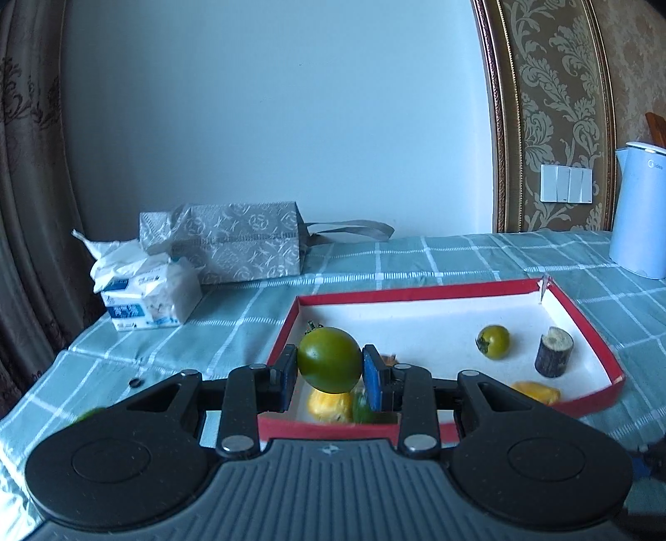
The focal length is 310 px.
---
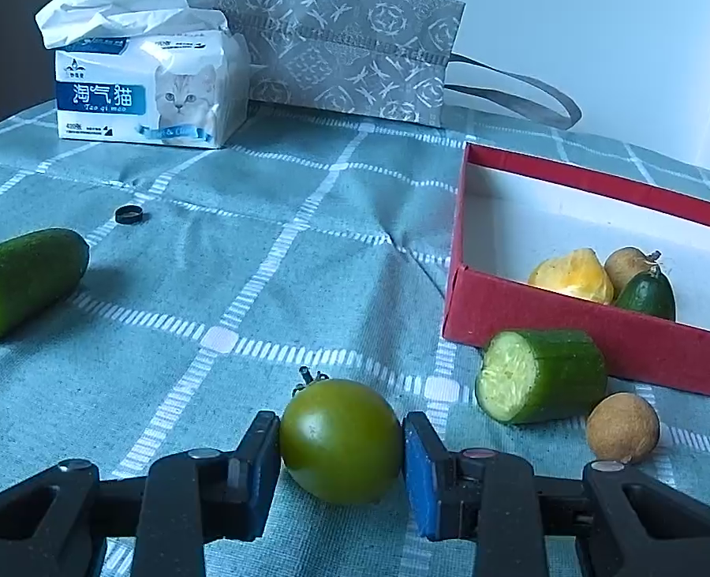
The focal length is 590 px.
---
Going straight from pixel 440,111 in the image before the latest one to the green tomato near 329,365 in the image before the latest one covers 706 mm.
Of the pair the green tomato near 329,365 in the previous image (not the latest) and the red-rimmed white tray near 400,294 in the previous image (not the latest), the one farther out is the red-rimmed white tray.
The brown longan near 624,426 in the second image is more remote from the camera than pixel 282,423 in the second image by 34 mm.
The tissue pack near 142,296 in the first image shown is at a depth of 371 mm.
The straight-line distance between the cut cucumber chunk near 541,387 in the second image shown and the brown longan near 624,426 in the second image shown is 33 mm.
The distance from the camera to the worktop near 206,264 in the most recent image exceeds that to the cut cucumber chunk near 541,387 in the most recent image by 83 mm.
